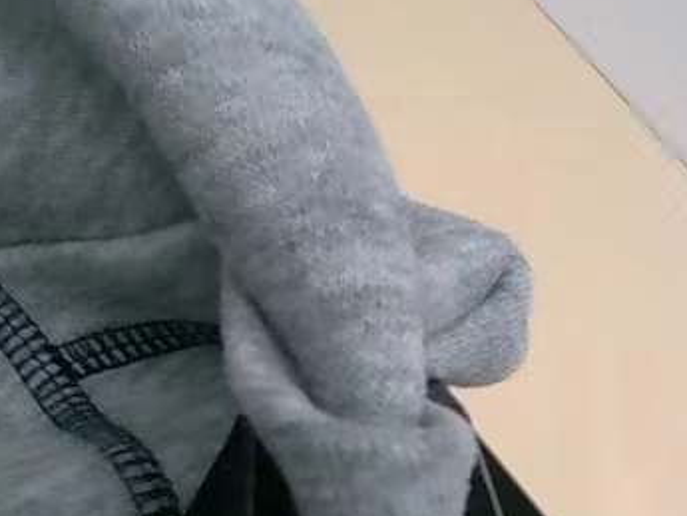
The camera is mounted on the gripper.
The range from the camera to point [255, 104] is 7.3 centimeters.
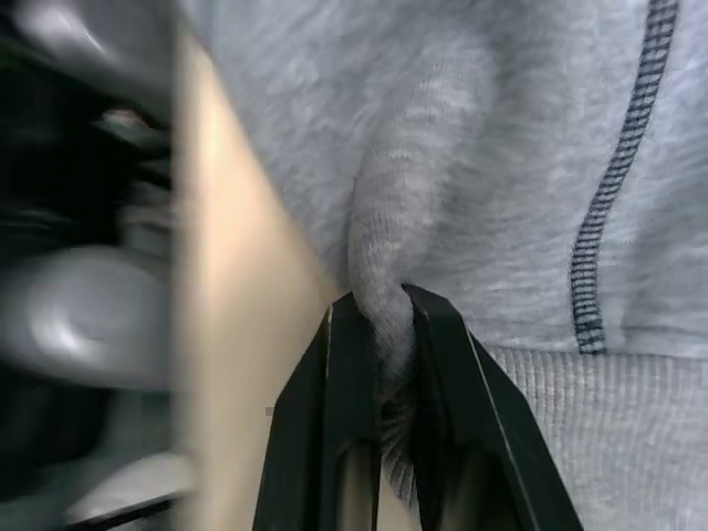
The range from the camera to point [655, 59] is 8.2 centimeters.
